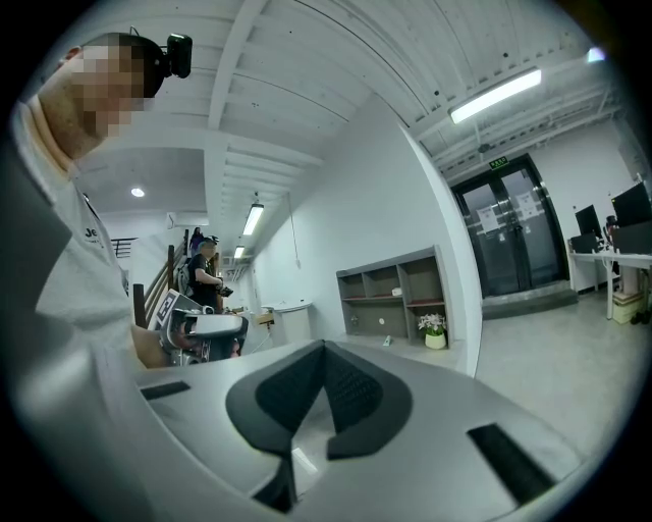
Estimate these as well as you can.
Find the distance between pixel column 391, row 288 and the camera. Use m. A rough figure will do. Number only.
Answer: 1.1
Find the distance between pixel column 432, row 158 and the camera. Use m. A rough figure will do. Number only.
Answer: 1.9
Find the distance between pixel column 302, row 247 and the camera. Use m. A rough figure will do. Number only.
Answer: 2.1
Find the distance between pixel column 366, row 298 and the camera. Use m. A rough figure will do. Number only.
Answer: 1.1
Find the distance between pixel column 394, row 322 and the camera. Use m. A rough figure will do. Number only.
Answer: 1.1
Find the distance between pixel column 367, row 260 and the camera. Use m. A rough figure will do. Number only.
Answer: 1.3
